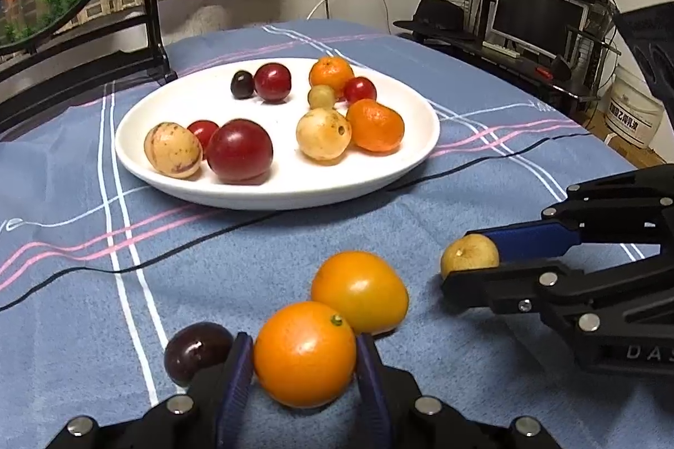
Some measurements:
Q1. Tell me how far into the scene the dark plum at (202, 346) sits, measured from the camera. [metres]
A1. about 0.123 metres

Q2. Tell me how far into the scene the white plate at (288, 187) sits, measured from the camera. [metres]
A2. about 0.165 metres

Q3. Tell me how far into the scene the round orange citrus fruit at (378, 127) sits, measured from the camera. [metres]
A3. about 0.223 metres

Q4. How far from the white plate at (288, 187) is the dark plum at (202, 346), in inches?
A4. about 3.4 inches

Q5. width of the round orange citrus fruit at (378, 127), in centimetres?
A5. about 4.4 centimetres

